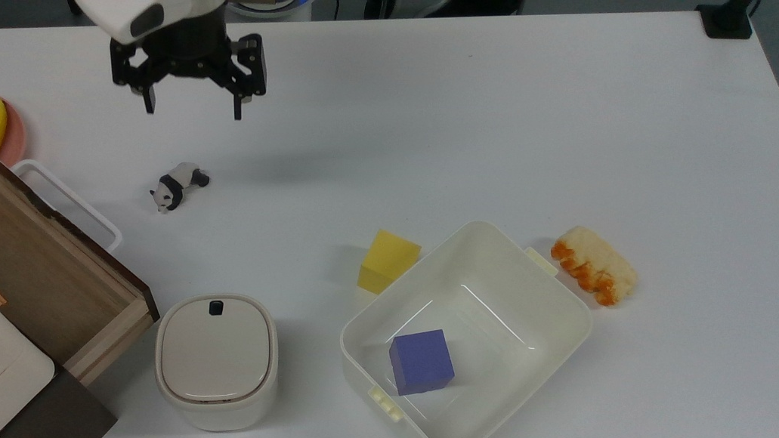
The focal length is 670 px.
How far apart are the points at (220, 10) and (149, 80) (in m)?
0.117
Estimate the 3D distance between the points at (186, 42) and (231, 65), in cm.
9.4
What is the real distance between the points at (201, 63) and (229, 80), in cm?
3.9
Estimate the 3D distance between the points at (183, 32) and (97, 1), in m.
0.080
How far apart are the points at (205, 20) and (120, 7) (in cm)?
8.1
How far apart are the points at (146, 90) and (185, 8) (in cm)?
16.3
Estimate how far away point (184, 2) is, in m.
0.537
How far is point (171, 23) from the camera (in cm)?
57.0
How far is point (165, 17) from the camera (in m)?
0.541
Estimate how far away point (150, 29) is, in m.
0.540
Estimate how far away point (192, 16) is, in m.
0.574
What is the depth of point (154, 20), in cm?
53.6
